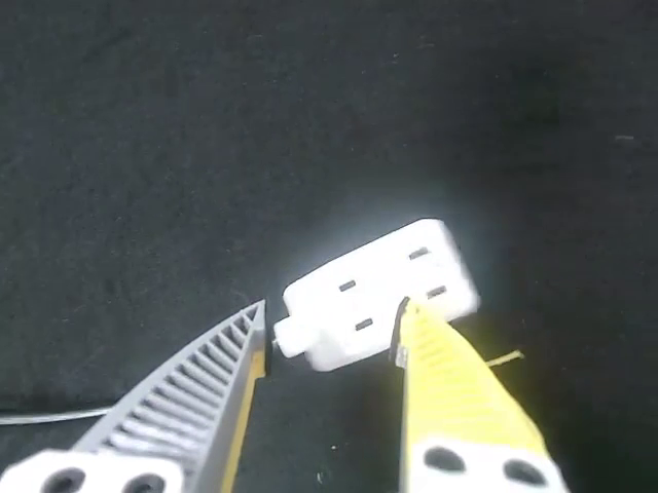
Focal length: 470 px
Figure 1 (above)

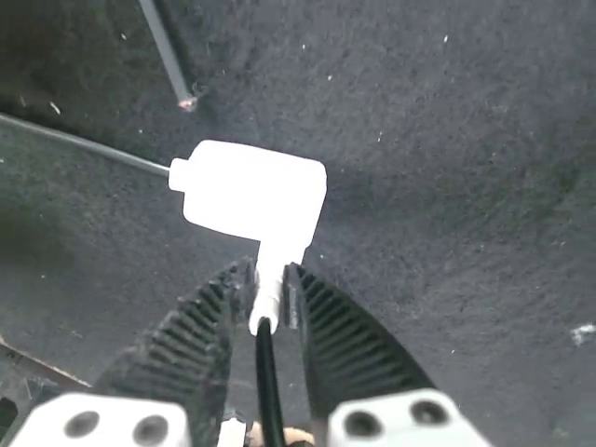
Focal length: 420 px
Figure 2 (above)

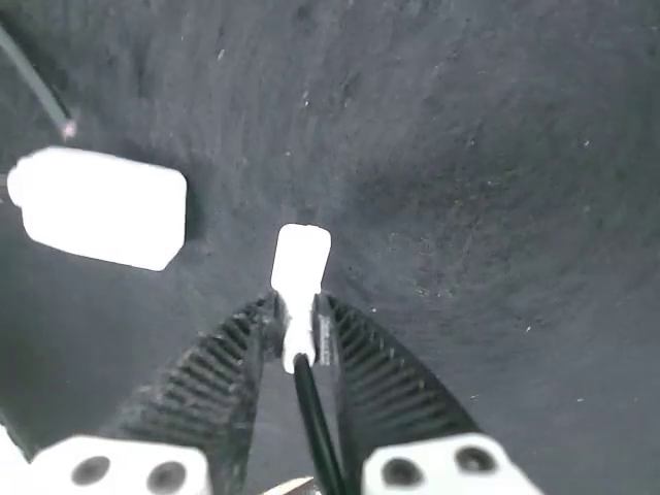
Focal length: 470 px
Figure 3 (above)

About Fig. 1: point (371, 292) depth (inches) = 6
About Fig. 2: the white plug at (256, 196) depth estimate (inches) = 6
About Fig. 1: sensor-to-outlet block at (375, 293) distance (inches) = 6
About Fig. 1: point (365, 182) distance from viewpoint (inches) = 6
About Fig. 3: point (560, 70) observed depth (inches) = 6
